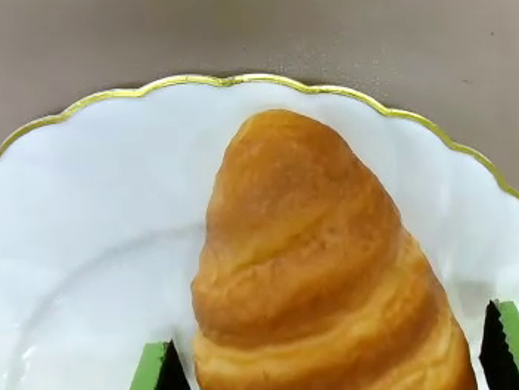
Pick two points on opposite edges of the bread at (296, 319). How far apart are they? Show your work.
True size ≈ 5.9 cm
Opposite edges: (196, 330), (448, 304)
Apparent size = √((448 - 196)² + (330 - 304)²) = 253 px
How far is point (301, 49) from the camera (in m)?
0.13
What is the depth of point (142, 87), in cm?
11.7
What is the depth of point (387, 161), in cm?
12.8
